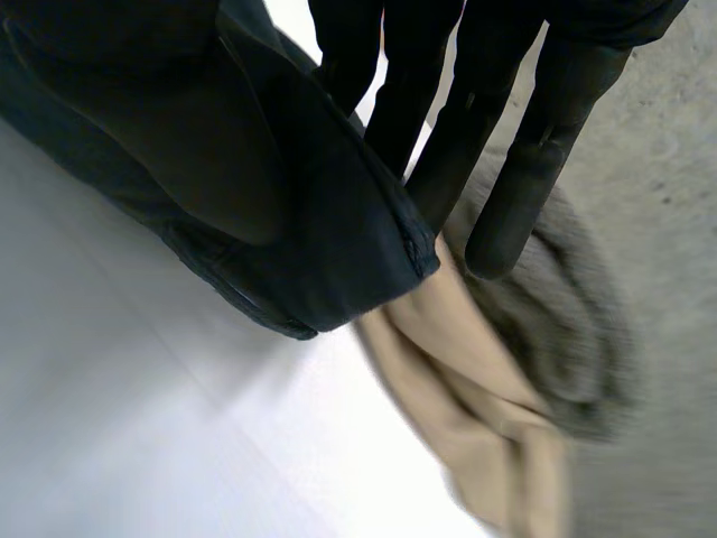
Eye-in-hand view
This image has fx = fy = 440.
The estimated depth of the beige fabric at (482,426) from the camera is 259 millimeters.
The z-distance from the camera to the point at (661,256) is 607 millimeters.
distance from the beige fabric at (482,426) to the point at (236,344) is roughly 157 millimeters
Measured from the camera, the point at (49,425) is 124 millimeters away.
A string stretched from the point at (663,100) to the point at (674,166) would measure 85 millimeters.
